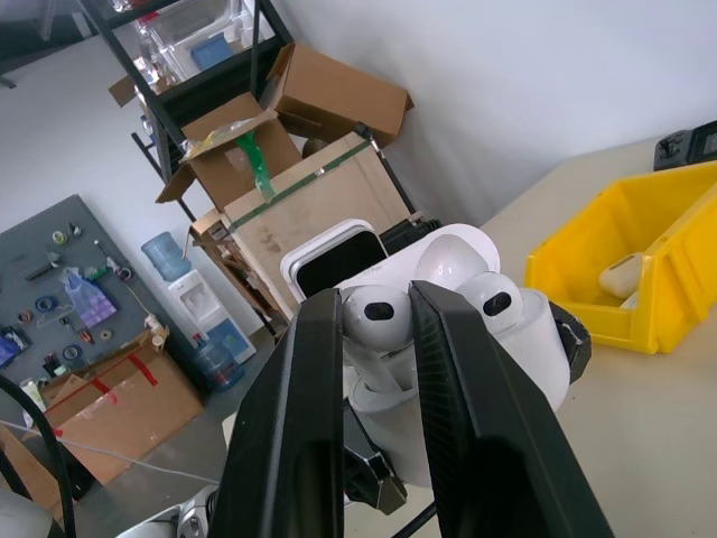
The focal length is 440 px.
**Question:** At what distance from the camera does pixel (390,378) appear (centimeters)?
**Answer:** 11 cm

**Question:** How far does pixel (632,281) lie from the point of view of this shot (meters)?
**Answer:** 0.39 m

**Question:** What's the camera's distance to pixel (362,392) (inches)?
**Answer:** 4 in

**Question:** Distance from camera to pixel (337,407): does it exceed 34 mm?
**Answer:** Yes

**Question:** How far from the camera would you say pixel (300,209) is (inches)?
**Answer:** 44 in

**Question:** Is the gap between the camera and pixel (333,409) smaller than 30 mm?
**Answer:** No

